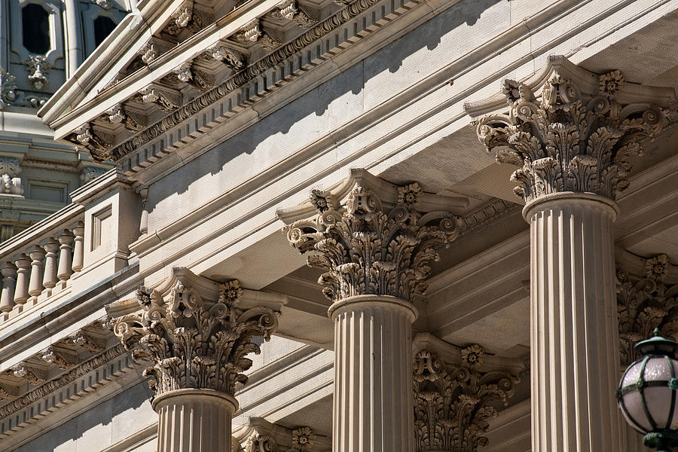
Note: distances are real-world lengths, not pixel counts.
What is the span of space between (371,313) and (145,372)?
7.39 m

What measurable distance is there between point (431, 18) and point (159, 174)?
9.72 metres

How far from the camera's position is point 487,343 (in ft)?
161

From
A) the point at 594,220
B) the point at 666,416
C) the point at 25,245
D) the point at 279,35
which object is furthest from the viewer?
the point at 25,245

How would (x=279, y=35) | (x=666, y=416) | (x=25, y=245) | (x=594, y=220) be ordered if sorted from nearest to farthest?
1. (x=666, y=416)
2. (x=594, y=220)
3. (x=279, y=35)
4. (x=25, y=245)

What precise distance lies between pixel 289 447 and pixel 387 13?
1436cm

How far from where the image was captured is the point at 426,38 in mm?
42000

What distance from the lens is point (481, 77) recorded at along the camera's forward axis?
40594 mm

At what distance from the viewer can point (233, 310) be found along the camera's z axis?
4631 cm

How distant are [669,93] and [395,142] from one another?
602 cm

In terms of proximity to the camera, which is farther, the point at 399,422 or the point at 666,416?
the point at 399,422

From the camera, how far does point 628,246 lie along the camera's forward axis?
4550 centimetres

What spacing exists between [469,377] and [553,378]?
12086 millimetres

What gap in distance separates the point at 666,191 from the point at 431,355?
23.6 ft

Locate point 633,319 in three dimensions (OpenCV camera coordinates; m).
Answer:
(6.51, 2.07, 44.47)

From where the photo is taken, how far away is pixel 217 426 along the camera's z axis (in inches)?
1806

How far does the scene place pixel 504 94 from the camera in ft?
129

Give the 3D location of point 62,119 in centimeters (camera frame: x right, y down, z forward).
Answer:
(-681, -263, 4962)

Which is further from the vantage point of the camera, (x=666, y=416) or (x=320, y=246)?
(x=320, y=246)

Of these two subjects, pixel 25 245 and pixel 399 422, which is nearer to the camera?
pixel 399 422

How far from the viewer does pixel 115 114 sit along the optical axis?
158ft

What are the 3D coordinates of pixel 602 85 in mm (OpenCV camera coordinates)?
(5061, -2701, 38656)

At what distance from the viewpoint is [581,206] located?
37.9m
